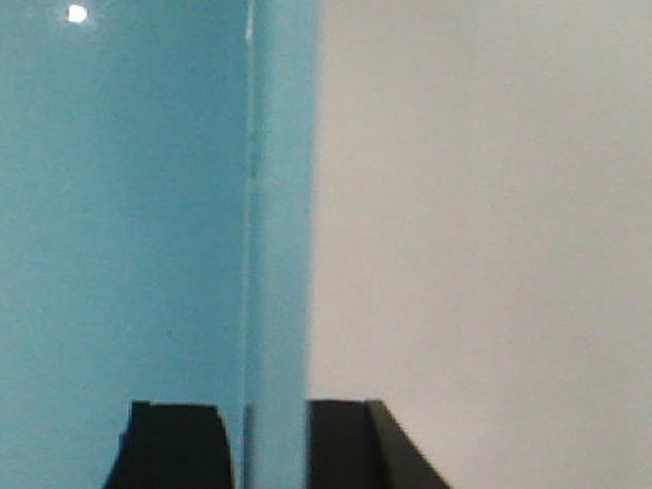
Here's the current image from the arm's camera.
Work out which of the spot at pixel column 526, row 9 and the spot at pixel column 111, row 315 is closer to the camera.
The spot at pixel column 111, row 315 is closest.
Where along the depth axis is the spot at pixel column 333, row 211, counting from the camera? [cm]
Somewhere near 27.3 cm.
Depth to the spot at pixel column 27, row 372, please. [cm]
Its depth is about 19.9 cm.
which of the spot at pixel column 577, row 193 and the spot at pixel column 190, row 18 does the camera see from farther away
It's the spot at pixel column 577, row 193.
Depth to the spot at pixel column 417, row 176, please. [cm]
It's about 27.7 cm away.
